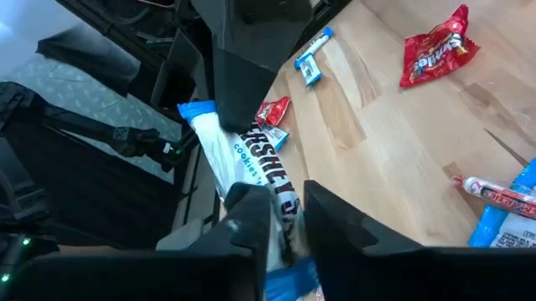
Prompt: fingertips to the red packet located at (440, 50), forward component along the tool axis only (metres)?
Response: Estimated 0.205 m.

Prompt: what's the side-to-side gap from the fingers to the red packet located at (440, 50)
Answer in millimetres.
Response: I'd say 170 mm right.

